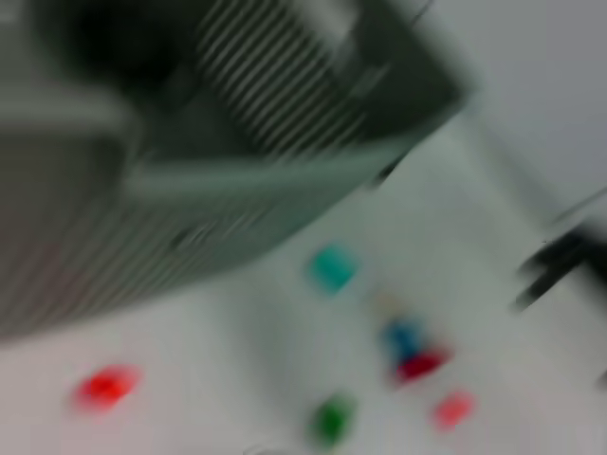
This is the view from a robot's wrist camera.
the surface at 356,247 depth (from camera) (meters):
0.557
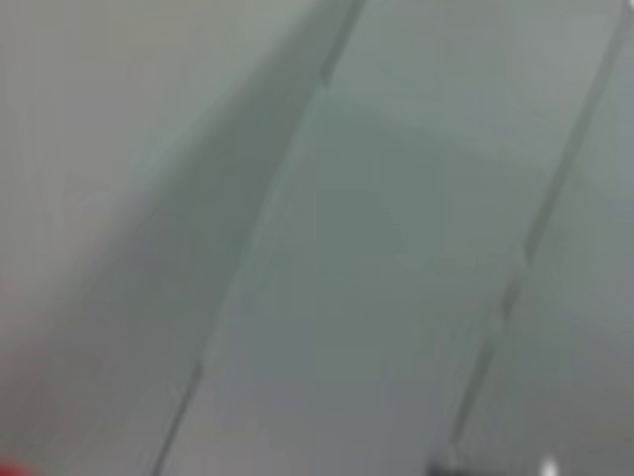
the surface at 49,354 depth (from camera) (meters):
0.556
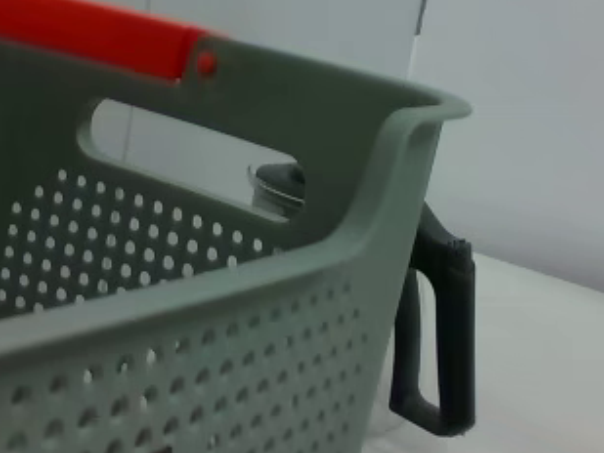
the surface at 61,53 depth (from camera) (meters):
0.488
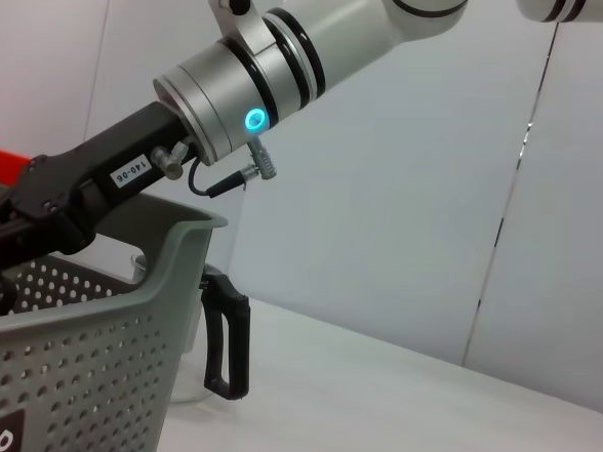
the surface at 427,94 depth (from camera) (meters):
0.889
